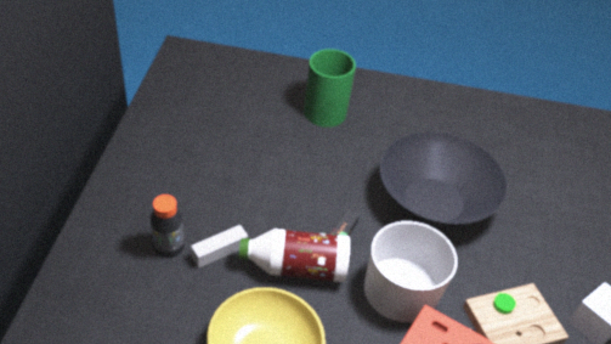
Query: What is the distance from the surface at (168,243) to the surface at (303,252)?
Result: 19 cm
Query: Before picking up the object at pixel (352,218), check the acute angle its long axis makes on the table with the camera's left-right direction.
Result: 62 degrees
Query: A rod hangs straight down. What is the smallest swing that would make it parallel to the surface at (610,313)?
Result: 89 degrees
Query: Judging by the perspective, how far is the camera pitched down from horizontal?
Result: 46 degrees
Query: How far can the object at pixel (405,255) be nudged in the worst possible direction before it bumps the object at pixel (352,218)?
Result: 5 cm
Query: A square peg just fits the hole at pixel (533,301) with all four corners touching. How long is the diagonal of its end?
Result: 2 cm
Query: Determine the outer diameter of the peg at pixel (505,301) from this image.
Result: 3 cm
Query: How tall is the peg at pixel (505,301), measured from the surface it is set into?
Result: 1 cm
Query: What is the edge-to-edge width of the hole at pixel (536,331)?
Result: 2 cm
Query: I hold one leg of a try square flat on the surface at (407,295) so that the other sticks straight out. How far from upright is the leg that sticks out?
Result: 88 degrees
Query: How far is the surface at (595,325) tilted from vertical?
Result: 0 degrees
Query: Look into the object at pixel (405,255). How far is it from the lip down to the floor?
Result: 8 cm
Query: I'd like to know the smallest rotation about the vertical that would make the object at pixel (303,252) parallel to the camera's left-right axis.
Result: 3 degrees
